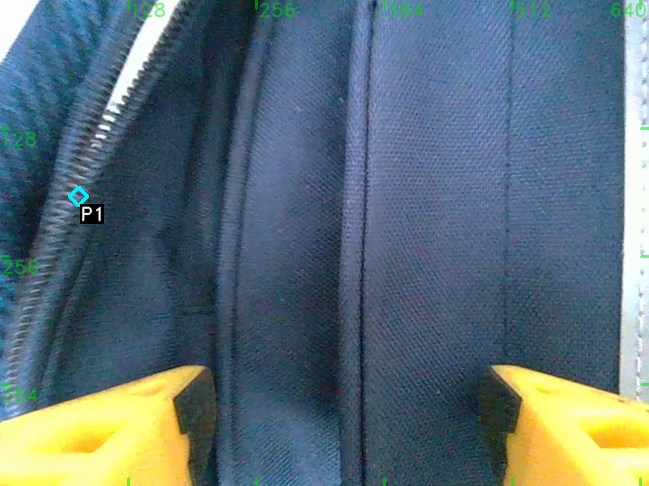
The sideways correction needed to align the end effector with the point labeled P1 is 5.3 cm to the left.
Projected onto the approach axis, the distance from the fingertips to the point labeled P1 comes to 1.1 cm.
